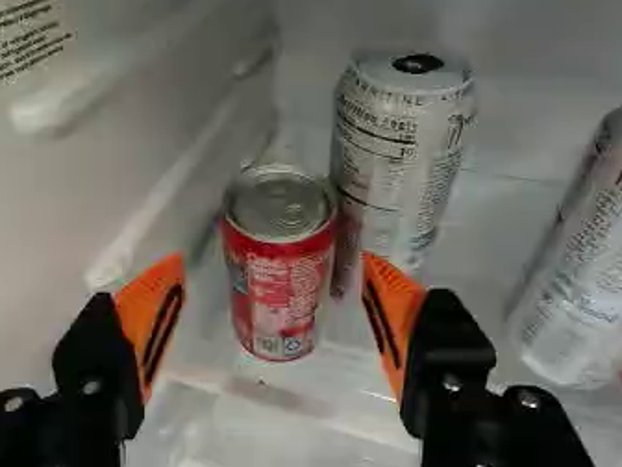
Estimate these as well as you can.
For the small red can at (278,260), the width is 5.2 centimeters.
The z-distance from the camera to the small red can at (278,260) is 20.2 centimeters.
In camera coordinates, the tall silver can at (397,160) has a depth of 20.1 centimeters.
